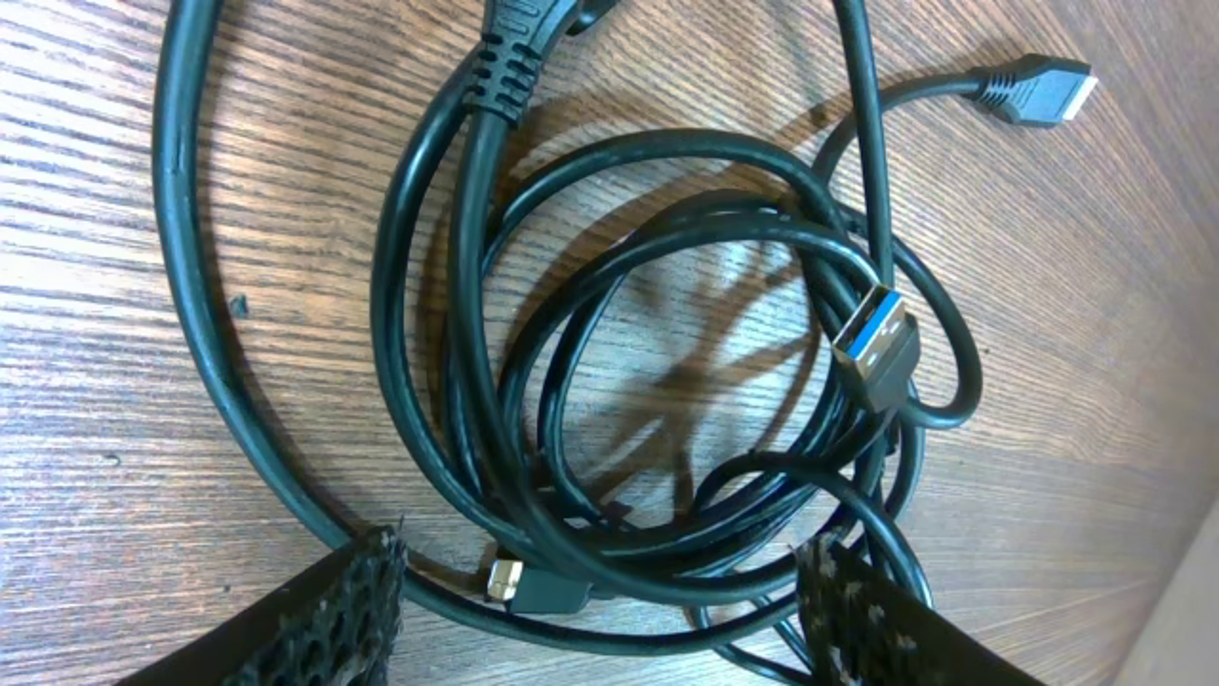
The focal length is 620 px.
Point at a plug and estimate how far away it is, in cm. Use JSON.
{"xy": [1039, 86], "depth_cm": 18.9}
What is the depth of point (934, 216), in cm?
20.5
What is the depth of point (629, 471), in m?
0.17
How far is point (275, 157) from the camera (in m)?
0.10
